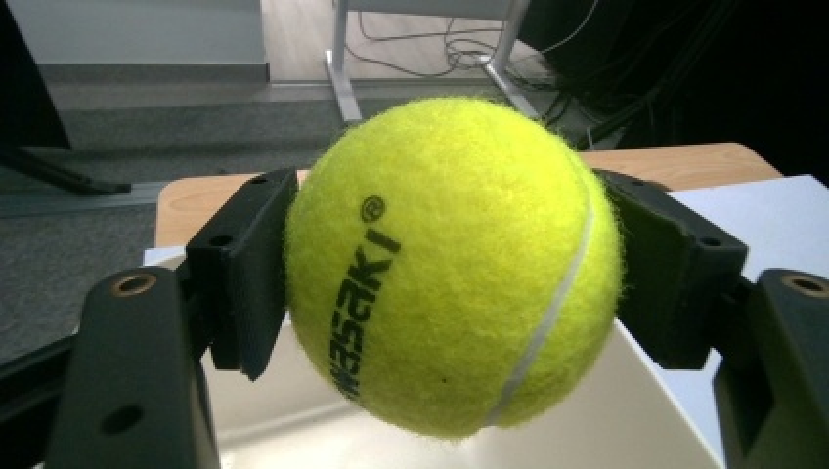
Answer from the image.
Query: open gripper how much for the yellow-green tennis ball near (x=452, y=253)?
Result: 6.5 centimetres.
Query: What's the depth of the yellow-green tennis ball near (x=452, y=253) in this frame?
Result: 6.9 centimetres.
